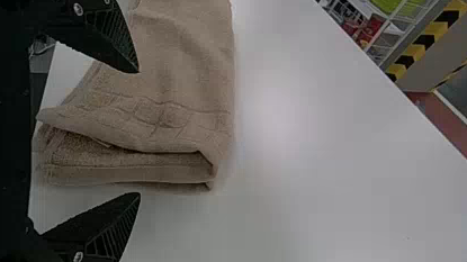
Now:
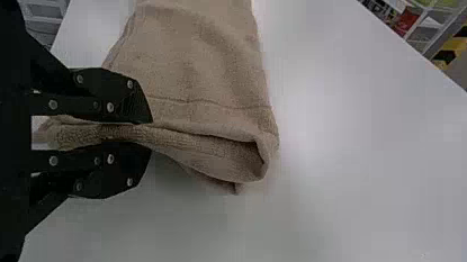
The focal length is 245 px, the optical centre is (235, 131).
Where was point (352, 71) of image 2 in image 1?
[317, 77]
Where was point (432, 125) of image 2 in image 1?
[378, 124]
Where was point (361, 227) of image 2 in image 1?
[315, 203]
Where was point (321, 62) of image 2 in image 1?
[290, 68]
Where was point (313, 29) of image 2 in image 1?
[285, 38]
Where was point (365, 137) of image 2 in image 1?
[323, 133]
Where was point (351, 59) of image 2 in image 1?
[317, 66]
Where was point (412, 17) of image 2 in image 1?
[377, 24]
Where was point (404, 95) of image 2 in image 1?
[358, 98]
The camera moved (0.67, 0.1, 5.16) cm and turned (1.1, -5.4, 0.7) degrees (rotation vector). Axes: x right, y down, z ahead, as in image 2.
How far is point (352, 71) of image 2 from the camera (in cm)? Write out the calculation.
In image 1: (317, 77)
Lens distortion: small
With the camera's turn undone = (317, 77) rotated by (-1.1, 5.4, -0.7) degrees = (343, 79)
Disparity in x = 343 - 352 = -9 px, too small to triangulate
Estimated depth ~ 37.5 cm
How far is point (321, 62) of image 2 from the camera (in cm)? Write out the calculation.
In image 1: (290, 68)
Lens distortion: small
With the camera's turn undone = (290, 68) rotated by (-1.1, 5.4, -0.7) degrees = (314, 71)
Disparity in y = 71 - 62 = 9 px, too small to triangulate
Estimated depth ~ 37.3 cm
